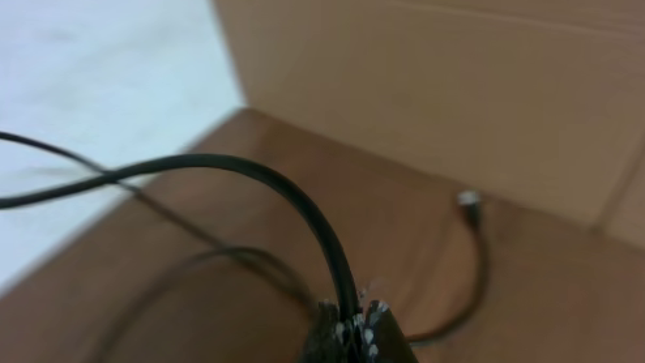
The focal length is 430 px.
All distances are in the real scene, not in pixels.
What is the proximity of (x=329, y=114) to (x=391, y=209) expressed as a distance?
129 mm

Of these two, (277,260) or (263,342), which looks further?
(277,260)

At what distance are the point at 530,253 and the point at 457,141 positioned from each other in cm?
11.5

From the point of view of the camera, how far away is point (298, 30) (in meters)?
0.405

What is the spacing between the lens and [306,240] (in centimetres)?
38.1

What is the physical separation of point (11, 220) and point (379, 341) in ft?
1.295

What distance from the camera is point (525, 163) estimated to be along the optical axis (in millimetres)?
349

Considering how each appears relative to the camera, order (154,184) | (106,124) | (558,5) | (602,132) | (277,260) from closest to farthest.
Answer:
(558,5) < (602,132) < (277,260) < (106,124) < (154,184)

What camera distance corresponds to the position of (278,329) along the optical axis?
0.320 meters

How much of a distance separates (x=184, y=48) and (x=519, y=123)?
33.6 cm

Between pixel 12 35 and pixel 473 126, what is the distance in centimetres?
36.4

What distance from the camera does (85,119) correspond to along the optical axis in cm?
38.9

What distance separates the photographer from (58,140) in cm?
37.6

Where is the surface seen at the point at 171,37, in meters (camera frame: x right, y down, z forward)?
(-0.150, -0.144, 0.434)

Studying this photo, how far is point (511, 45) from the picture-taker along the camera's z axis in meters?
0.292

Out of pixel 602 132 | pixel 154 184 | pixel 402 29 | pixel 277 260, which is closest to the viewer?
pixel 602 132

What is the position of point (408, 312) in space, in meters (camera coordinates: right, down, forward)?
(0.066, 0.100, 0.317)

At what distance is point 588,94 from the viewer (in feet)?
0.924

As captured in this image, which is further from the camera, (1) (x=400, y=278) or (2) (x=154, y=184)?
(2) (x=154, y=184)

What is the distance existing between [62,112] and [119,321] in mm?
182

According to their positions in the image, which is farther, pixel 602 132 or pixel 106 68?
pixel 106 68

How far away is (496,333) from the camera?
29.7cm

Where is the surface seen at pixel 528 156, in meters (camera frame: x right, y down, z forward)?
(0.171, -0.021, 0.343)
